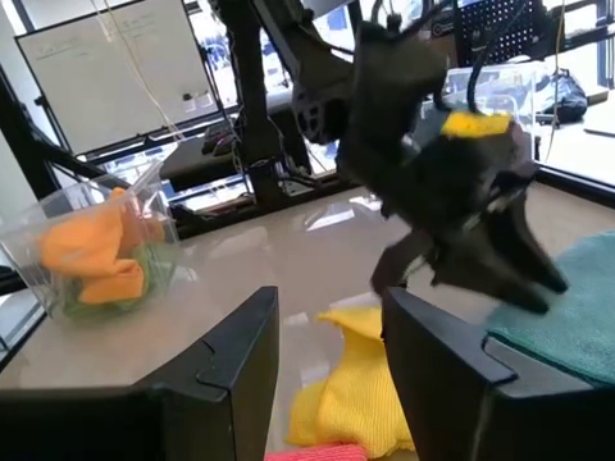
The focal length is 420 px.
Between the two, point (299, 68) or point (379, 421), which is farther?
point (299, 68)

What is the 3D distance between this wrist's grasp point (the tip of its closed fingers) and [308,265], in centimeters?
42.2

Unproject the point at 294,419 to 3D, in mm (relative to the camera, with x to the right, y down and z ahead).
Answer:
(-9, 127, 281)

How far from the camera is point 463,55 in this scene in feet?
8.225

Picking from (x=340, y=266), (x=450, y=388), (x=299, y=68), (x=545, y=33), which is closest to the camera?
(x=450, y=388)

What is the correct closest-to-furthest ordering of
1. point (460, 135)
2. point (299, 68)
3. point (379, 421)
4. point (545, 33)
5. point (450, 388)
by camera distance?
point (450, 388)
point (379, 421)
point (460, 135)
point (299, 68)
point (545, 33)

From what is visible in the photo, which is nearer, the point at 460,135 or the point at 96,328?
the point at 460,135

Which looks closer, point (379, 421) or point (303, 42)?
point (379, 421)

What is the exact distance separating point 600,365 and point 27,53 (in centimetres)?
392.8

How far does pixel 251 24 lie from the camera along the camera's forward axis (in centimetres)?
54.4

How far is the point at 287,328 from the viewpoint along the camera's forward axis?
1.366 feet

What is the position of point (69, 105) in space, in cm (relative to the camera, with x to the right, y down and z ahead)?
(-188.9, -99.2, 325.9)

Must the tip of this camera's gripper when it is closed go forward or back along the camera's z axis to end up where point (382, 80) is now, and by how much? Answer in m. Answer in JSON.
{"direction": "forward", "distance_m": 0.180}

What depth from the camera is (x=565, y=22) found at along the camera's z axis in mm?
2717

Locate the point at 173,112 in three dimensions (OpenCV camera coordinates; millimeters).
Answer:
(-1083, -956, 3353)

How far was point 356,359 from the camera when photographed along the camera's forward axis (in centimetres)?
27.3

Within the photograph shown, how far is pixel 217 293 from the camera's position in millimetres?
524

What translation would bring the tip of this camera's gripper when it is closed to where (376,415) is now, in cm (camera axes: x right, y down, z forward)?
(3.1, 8.6, 12.8)

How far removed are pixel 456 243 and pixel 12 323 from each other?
3.697m

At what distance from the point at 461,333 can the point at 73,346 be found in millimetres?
533

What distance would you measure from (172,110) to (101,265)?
3125 millimetres

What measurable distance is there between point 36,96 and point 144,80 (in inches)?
35.41

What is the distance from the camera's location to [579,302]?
298mm

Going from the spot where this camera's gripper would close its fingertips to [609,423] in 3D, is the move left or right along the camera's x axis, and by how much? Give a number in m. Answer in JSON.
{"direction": "right", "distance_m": 0.021}

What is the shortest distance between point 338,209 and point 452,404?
61.8cm

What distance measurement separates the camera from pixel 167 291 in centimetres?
56.6

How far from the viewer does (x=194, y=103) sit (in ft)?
10.981
